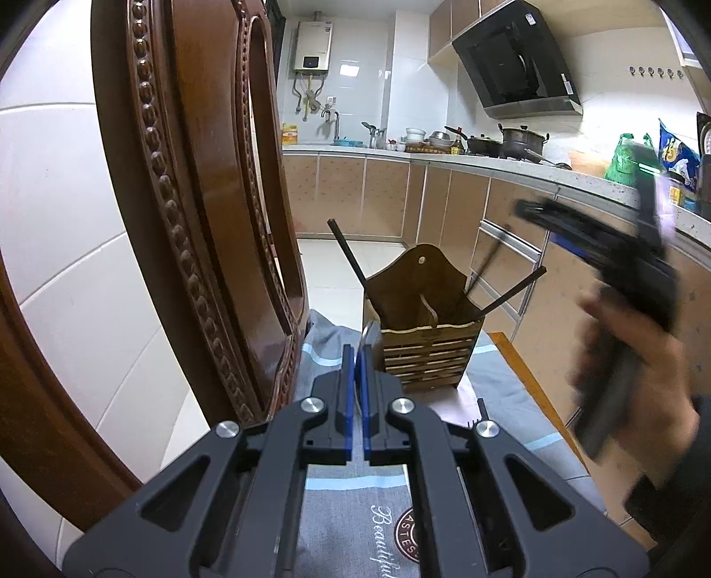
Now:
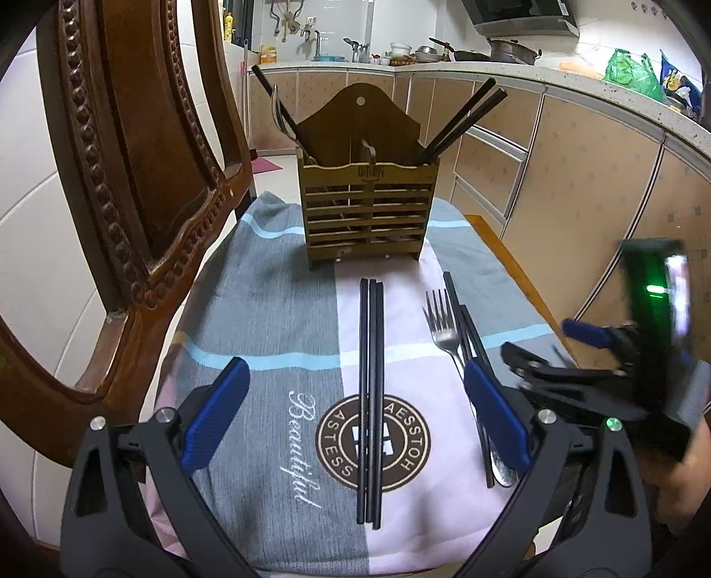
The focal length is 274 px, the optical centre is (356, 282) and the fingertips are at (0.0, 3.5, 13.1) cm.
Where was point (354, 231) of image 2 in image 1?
[411, 373]
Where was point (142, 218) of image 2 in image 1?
[256, 390]
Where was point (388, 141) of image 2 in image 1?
[439, 291]
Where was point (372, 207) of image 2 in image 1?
[428, 357]
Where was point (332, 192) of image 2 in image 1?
[399, 348]
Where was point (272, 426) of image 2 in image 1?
[361, 531]
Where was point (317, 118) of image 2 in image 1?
[383, 275]
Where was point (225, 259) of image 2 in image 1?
[295, 390]
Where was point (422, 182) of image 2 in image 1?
[469, 335]
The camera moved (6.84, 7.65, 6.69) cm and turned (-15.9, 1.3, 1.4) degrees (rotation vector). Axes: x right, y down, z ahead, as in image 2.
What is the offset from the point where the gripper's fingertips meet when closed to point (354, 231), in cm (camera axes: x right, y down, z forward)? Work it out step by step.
Match in image 1: (411, 373)
Lens distortion: too large to triangulate
Depth by eye ≈ 30.0 cm
Right of the camera = (x - centre x) * depth / focal length = (354 - 356) * 30.0 / 274 = -0.2 cm
Down from the camera = (y - centre y) * depth / focal length = (231 - 282) * 30.0 / 274 = -5.6 cm
Offset = (right, down, depth) - fingertips = (-0.2, -5.6, 30.0) - (0.0, 3.5, 13.1) = (-0.2, -9.1, 16.9) cm
Is that point where the fingertips would close? no
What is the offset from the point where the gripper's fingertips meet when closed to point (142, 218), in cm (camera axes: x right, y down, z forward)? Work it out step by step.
Match in image 1: (256, 390)
Lens distortion: too large to triangulate
Depth by eye ≈ 14.8 cm
Right of the camera ≈ -15.4 cm
Down from the camera ≈ -4.6 cm
Offset = (right, down, depth) - fingertips = (-15.4, -4.6, 14.8) - (0.0, 3.5, 13.1) = (-15.4, -8.1, 1.7) cm
Is that point where the fingertips would close? no
